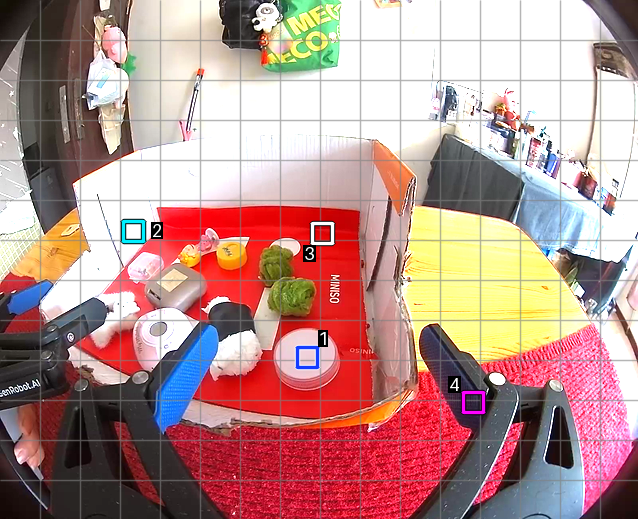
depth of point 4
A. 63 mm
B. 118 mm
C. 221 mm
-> A
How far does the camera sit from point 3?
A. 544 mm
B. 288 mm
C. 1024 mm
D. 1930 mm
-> B
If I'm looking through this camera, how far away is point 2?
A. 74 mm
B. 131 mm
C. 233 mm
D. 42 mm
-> C
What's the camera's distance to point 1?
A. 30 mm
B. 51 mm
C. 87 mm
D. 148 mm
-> D
